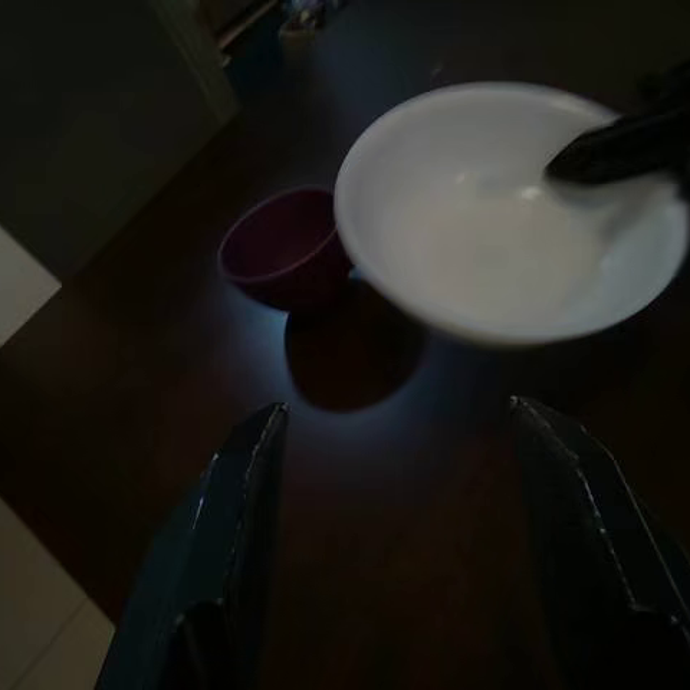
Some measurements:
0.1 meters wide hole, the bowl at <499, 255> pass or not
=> no
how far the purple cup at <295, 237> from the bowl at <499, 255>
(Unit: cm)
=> About 15.5 centimeters.
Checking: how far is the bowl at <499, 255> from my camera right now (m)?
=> That's 0.309 meters.
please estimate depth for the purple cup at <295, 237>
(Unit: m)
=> It's roughly 0.409 meters from the lens.
